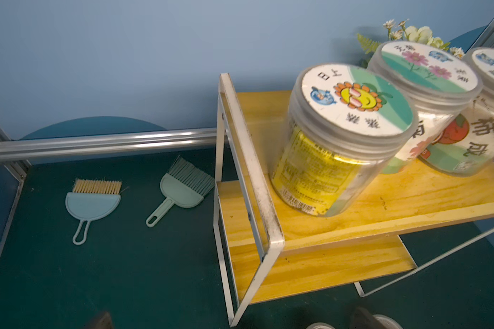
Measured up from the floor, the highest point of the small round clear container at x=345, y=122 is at 416 mm.
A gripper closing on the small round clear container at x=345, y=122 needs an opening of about 76 mm.
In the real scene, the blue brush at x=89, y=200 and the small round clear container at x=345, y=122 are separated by 574 mm, point to point.
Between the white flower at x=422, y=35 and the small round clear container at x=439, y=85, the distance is 365 mm.
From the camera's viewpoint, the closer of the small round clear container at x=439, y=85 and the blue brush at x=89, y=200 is the small round clear container.
